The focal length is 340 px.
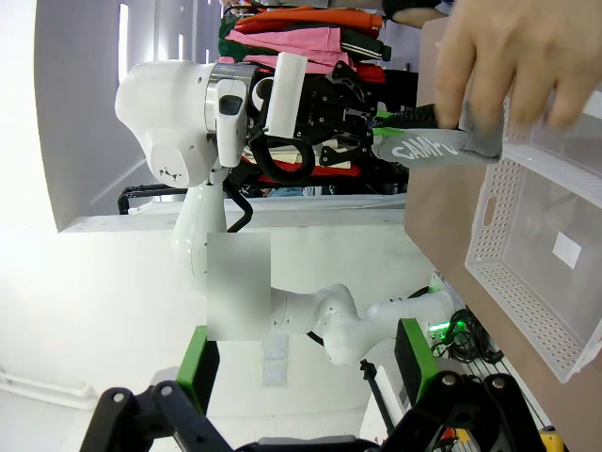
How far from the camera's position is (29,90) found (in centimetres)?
126.1

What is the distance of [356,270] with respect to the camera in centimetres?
194.9

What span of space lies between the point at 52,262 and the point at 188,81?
1.988 m

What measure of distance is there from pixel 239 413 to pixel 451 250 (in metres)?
2.331

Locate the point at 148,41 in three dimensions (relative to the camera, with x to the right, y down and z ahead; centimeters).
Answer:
(-163.0, -201.2, 298.7)

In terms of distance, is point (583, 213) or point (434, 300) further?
point (434, 300)

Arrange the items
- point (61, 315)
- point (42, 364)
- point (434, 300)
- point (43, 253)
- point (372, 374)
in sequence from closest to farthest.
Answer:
point (434, 300), point (372, 374), point (43, 253), point (61, 315), point (42, 364)

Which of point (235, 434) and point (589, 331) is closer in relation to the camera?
point (589, 331)

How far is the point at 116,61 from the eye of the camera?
7.549 feet

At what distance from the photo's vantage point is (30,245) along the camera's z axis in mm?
1638

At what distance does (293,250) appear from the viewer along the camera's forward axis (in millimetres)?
1848

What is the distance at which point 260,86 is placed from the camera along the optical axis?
1.045ft

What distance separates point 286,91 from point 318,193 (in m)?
2.063

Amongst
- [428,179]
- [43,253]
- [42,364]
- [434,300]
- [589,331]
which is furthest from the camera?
[42,364]

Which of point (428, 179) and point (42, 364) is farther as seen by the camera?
point (42, 364)

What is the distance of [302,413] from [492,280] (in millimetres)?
2448

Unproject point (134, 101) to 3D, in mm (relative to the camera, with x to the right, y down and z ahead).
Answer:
(-198, -154, 350)

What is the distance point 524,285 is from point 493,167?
0.654 ft

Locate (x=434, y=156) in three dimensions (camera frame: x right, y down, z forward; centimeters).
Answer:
(16.4, -9.3, 39.7)

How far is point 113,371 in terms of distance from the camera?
208.0 cm

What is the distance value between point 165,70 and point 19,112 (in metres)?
1.720

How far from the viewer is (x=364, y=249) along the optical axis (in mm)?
1905

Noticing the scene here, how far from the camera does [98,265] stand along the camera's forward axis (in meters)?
1.753
